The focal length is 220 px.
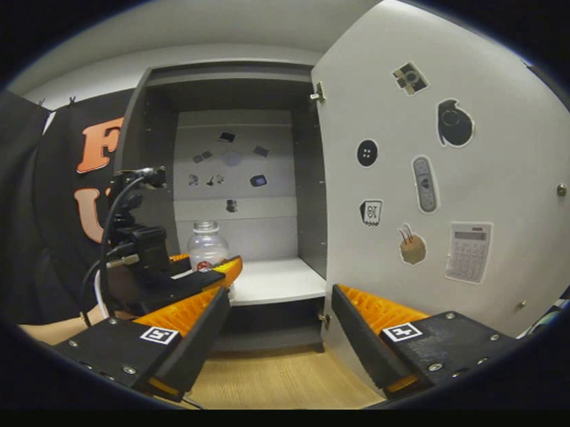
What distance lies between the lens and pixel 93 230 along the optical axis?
61.7 cm

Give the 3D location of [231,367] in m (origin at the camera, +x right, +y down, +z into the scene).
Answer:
(-0.156, 0.534, 0.489)

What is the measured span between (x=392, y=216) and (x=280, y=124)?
0.610 metres

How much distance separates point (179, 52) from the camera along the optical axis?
967 millimetres

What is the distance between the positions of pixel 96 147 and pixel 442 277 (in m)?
1.110

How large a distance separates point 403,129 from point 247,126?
59.4 cm

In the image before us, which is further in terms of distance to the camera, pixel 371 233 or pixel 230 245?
pixel 230 245

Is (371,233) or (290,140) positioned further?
(290,140)

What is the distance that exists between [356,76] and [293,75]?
0.259m

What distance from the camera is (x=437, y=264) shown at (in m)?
0.150

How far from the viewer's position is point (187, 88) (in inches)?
15.73

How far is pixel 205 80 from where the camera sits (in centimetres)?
37.6

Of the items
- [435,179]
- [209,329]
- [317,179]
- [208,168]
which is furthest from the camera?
[208,168]

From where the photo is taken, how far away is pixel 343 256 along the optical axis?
13.65 inches

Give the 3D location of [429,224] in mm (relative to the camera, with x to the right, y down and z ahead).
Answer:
(128, 12, 161)

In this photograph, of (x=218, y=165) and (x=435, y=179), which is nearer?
(x=435, y=179)

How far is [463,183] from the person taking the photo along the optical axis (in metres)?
0.121

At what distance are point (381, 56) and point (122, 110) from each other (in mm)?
1007

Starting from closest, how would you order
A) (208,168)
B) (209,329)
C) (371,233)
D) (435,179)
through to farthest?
1. (209,329)
2. (435,179)
3. (371,233)
4. (208,168)

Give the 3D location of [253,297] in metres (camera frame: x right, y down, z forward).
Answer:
(-0.066, 0.206, 0.436)

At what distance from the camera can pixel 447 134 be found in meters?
0.125

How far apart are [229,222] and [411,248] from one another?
580 mm

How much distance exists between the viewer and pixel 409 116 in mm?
163
